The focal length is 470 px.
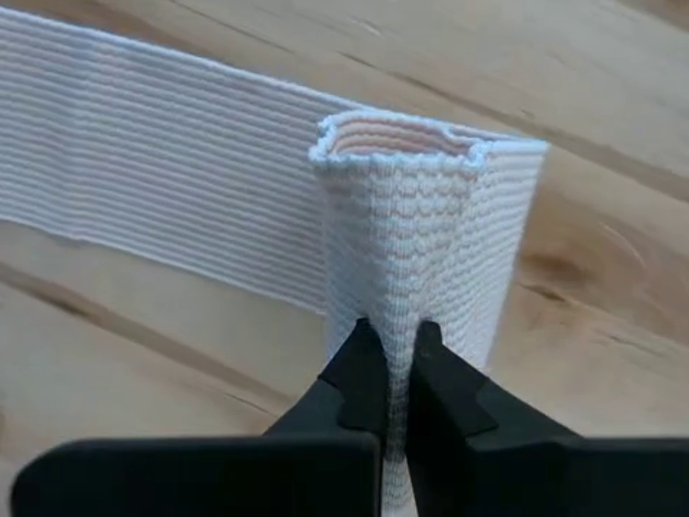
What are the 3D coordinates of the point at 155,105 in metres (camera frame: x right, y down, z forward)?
(-0.065, -0.053, 0.161)

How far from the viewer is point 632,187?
0.149 meters

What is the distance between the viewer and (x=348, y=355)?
0.085 metres

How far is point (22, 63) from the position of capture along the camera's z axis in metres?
0.163

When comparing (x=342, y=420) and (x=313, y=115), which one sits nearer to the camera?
(x=342, y=420)

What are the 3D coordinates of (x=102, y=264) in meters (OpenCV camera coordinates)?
(-0.094, 0.003, 0.180)

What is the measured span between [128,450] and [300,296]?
139mm

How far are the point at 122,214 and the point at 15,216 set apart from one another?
0.045m

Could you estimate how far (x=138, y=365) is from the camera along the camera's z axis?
7.52 inches

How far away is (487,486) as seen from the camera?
0.051 meters

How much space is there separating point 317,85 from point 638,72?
0.324 feet

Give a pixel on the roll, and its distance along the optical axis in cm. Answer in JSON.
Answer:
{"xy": [418, 216], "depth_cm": 9.2}

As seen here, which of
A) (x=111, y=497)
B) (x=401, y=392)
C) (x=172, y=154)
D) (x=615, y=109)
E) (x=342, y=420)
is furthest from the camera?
(x=172, y=154)

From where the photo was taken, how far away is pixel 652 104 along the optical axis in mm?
142

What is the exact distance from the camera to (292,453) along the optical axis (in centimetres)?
3.5

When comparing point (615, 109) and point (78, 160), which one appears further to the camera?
point (78, 160)

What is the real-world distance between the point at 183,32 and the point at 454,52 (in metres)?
0.089

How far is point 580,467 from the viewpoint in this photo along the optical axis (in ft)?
0.116
